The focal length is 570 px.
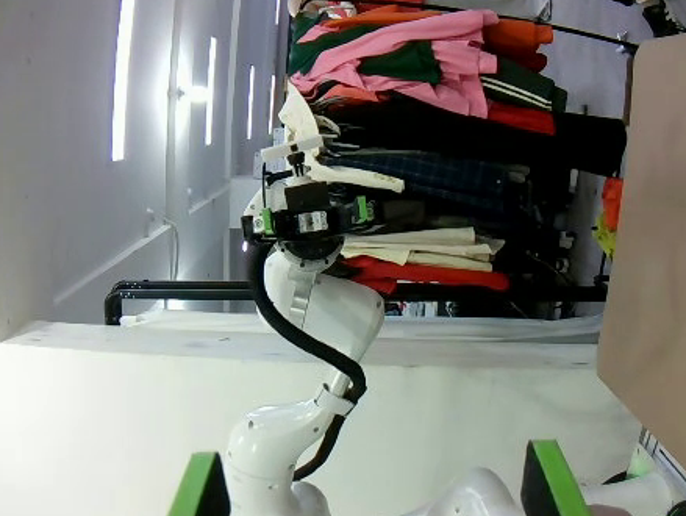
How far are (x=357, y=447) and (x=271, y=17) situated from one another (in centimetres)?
538.5

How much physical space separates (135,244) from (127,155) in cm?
50.7

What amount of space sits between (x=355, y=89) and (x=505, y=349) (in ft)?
3.004

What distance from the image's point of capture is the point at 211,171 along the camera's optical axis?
4.673 m

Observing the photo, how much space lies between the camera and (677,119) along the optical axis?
682mm

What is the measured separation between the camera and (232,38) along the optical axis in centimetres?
488.9

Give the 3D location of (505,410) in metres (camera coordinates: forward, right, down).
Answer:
(1.501, 0.454, 0.424)

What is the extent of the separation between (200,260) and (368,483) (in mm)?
3155

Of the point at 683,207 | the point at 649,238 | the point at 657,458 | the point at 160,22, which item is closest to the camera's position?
the point at 683,207

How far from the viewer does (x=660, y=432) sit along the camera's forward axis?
703 millimetres

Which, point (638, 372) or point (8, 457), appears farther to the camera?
point (8, 457)

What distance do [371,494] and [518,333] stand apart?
0.649 m

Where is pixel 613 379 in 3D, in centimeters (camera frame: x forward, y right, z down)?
(84.1, 44.2, 19.4)

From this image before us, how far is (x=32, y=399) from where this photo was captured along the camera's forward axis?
4.843 ft

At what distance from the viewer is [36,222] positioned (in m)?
1.955

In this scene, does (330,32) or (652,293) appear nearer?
(652,293)

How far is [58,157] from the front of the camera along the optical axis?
209.3 centimetres

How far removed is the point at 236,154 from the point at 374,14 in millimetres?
3952

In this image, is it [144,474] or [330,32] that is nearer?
[144,474]

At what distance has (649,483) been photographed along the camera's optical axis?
852 millimetres

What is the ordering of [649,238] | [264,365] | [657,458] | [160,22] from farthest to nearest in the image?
[160,22] → [264,365] → [657,458] → [649,238]

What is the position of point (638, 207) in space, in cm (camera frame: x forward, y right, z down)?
(78.5, 44.9, -8.3)

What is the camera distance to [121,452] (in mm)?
1519
